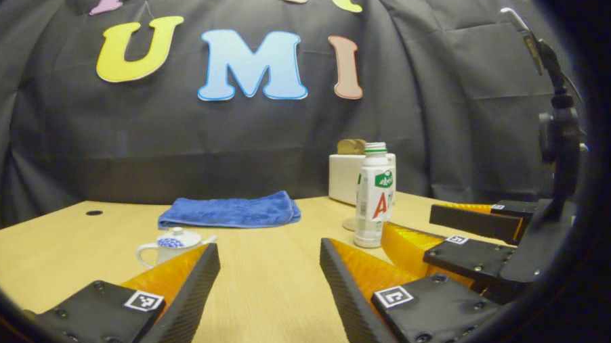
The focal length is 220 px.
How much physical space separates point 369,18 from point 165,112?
1137 millimetres

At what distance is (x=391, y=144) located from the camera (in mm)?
861

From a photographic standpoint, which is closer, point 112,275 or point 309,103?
point 112,275

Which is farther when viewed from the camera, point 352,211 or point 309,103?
point 309,103

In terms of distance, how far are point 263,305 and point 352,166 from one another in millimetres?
494

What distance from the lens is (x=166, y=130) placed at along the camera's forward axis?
1.888 feet

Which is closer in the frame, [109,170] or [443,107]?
[109,170]

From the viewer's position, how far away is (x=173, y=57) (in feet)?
1.817

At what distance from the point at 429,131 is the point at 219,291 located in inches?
36.39

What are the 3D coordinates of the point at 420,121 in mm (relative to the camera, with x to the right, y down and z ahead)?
(517, -227, 829)

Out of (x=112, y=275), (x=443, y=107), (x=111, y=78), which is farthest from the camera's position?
(x=443, y=107)

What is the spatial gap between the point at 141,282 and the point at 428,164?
98.3 cm

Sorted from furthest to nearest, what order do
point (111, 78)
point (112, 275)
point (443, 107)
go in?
1. point (443, 107)
2. point (111, 78)
3. point (112, 275)

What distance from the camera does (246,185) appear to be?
69.2 cm

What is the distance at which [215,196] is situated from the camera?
660 millimetres

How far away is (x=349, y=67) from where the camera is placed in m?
0.805

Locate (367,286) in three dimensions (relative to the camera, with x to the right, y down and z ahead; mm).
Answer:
(33, 64, 89)

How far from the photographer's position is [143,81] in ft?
1.704

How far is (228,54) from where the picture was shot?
62.0cm

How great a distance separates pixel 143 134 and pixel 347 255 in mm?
717

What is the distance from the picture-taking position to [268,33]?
66.8 centimetres

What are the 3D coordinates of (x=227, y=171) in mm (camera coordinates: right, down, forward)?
(-250, 3, 662)

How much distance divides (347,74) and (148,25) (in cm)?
87.2
